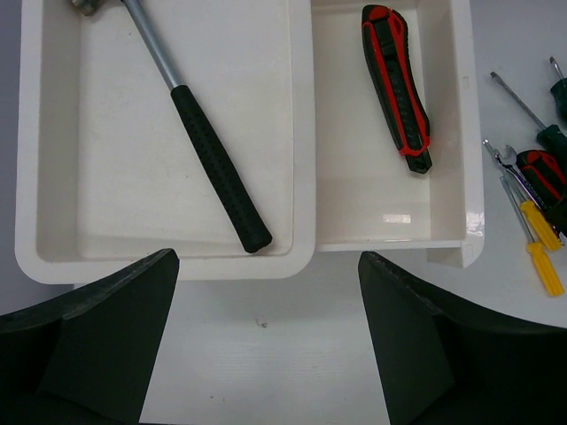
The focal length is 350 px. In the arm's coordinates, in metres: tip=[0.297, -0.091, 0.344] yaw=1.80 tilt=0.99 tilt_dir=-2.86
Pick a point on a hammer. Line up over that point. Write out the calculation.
Hammer: at (252, 232)
Where the gripper would land: (281, 256)
Error right in the image: about -0.020 m
Error up in the image: about 0.016 m
Image right, in the arm's axes = (cos(yaw), sin(yaw)) = (cos(1.80), sin(1.80)) = (-0.227, 0.974)
Image up, in the arm's axes = (-sin(yaw), cos(yaw)) = (-0.974, -0.227)
Move = error right * image right + error up * image up = -0.020 * (-0.227, 0.974) + 0.016 * (-0.974, -0.227) = (-0.011, -0.023) m
Target = tip + move = (0.297, -0.091) + (-0.011, -0.023) = (0.286, -0.114) m
Length of the move = sqrt((-0.011)^2 + (-0.023)^2) = 0.025 m
Already lined up (within 0.02 m)? 0.025 >= 0.02, so no
